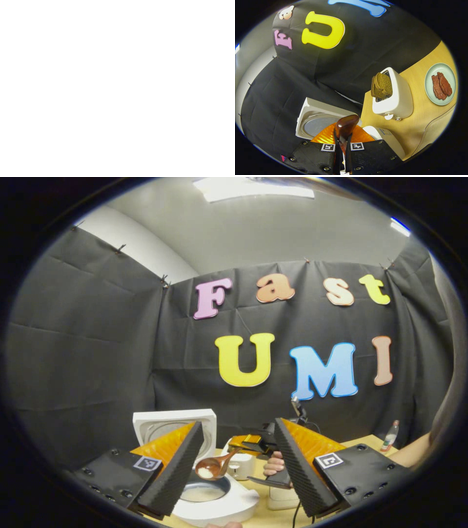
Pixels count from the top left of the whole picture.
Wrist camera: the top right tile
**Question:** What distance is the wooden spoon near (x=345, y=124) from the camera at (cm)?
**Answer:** 8.2 cm

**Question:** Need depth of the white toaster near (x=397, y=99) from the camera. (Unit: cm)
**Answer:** 20.8 cm

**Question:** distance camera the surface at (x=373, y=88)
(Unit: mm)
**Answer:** 287 mm

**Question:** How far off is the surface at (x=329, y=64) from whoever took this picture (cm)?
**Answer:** 48.6 cm

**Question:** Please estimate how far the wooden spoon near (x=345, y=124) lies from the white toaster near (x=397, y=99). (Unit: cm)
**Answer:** 19.4 cm

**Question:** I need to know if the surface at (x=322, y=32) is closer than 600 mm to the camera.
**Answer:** yes

